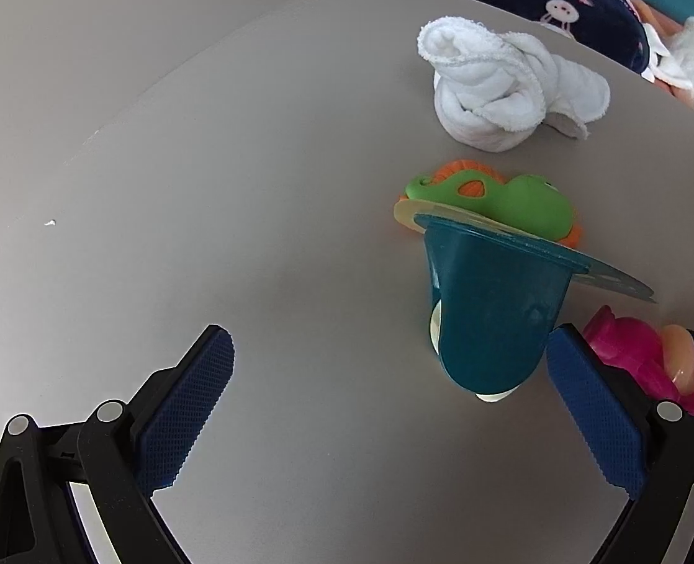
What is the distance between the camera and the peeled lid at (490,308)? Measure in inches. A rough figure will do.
4 inches.
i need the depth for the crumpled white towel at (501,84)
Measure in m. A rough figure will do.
0.13 metres.
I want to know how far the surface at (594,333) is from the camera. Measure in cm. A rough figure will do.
11 centimetres.
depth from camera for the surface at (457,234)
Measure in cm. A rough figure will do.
11 centimetres.
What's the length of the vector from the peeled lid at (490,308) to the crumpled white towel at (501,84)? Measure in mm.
91 millimetres.
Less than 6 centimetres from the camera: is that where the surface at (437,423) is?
No.
